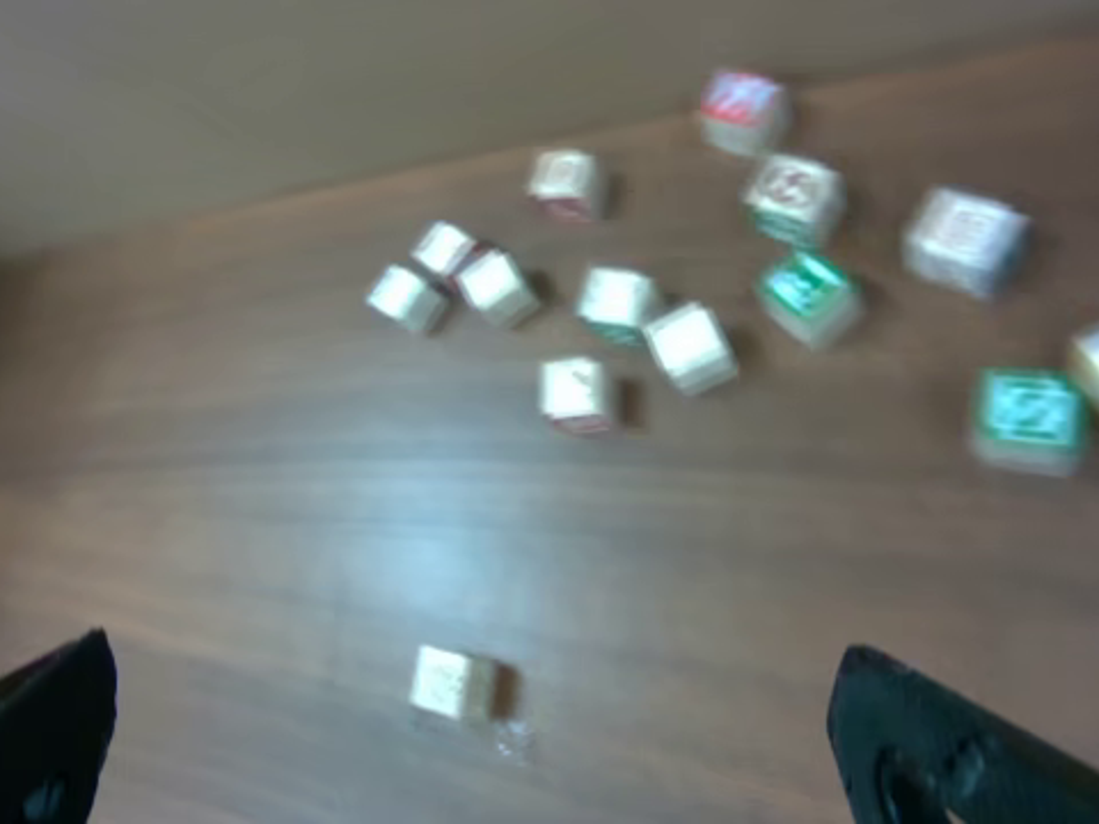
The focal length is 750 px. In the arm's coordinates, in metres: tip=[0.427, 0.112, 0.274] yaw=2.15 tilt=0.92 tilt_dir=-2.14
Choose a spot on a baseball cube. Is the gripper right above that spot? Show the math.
Baseball cube: pixel (809, 289)
Where the gripper would land: (778, 703)
Offset right in the image ≈ 0.043 m
Offset up in the image ≈ 0.186 m
Image right, in the arm's axes = (cos(yaw), sin(yaw)) = (cos(2.15), sin(2.15)) = (-0.547, 0.837)
Image up, in the arm's axes = (-sin(yaw), cos(yaw)) = (-0.837, -0.547)
Move = offset right × image right + offset up × image up = 0.043 × (-0.547, 0.837) + 0.186 × (-0.837, -0.547) = (-0.179, -0.066) m
Target = tip + move = (0.427, 0.112) + (-0.179, -0.066) = (0.248, 0.046) m
Length of the move = √((-0.179)² + (-0.066)²) = 0.191 m
Lined up (within 0.02 m)? 0.191 ≥ 0.02, so no
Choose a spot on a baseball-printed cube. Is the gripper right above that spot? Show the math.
Baseball-printed cube: pixel (1026, 403)
Where the gripper would land: (778, 703)
Offset right in the image ≈ 0.114 m
Offset up in the image ≈ 0.112 m
Image right, in the arm's axes = (cos(yaw), sin(yaw)) = (cos(2.15), sin(2.15)) = (-0.547, 0.837)
Image up, in the arm's axes = (-sin(yaw), cos(yaw)) = (-0.837, -0.547)
Move = offset right × image right + offset up × image up = 0.114 × (-0.547, 0.837) + 0.112 × (-0.837, -0.547) = (-0.156, 0.034) m
Target = tip + move = (0.427, 0.112) + (-0.156, 0.034) = (0.271, 0.146) m
Length of the move = √((-0.156)² + 0.034²) = 0.160 m
Lined up (within 0.02 m)? 0.160 ≥ 0.02, so no
